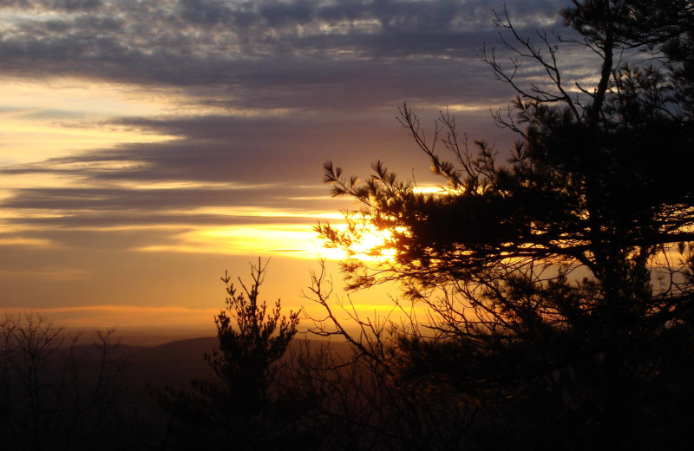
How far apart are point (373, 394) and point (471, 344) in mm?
1338

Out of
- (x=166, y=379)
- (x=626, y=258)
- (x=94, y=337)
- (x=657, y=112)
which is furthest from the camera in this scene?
(x=166, y=379)

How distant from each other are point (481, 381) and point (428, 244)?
1.63 metres

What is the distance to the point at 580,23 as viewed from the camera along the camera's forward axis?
7312mm

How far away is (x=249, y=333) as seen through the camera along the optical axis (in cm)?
1644

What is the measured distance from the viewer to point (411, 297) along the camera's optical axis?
300 inches

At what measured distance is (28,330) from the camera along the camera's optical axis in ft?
49.8

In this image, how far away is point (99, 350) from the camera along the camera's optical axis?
1312cm

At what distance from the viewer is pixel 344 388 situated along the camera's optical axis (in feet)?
20.8

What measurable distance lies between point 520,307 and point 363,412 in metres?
2.82

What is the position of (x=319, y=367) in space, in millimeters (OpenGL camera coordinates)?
(-348, -1807, -7441)

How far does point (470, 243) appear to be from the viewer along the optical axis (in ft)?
22.0

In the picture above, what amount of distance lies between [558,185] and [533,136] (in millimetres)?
612

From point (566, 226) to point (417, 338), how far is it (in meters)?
2.03

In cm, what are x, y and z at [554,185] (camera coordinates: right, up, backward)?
(224, 43, -630)

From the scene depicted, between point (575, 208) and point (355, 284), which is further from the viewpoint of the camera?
point (355, 284)

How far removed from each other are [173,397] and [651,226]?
15452 millimetres

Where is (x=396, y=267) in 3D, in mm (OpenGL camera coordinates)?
(625, -537, -7449)

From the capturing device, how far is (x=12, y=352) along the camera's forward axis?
1328cm

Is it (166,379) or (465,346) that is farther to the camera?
(166,379)

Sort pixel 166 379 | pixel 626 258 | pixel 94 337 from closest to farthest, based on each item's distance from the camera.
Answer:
1. pixel 626 258
2. pixel 94 337
3. pixel 166 379

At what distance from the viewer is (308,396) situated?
657 centimetres

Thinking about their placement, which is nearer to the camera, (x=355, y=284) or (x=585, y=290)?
(x=585, y=290)
